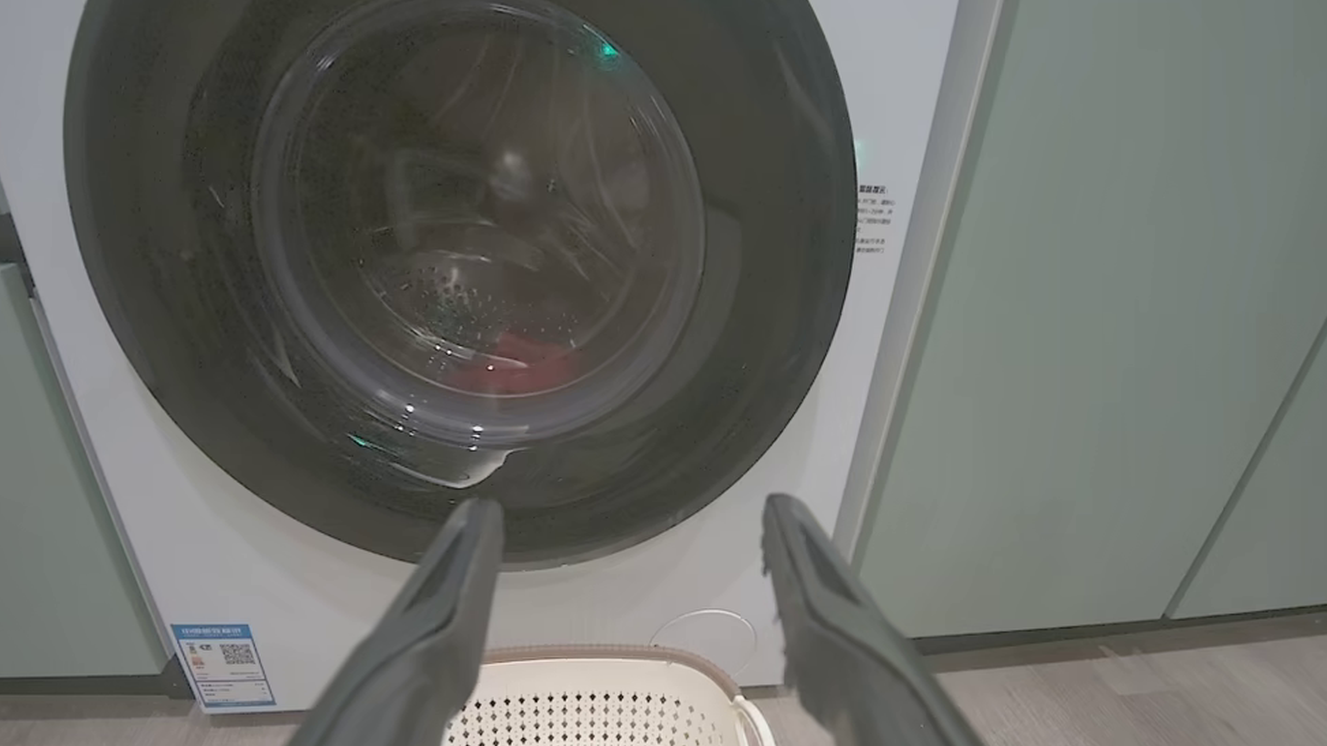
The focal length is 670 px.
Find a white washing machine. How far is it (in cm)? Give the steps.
Location: (443, 207)
Opposite edges: (51, 337), (878, 337)
Apparent size = 878 - 51 = 827 px
True size ≈ 59.1 cm
Distance = focal length * true size / apparent size = 670 * 59.1 / 827 = 47.9 cm
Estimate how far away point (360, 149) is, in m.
0.44
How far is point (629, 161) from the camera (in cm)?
44.9
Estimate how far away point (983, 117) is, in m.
0.45
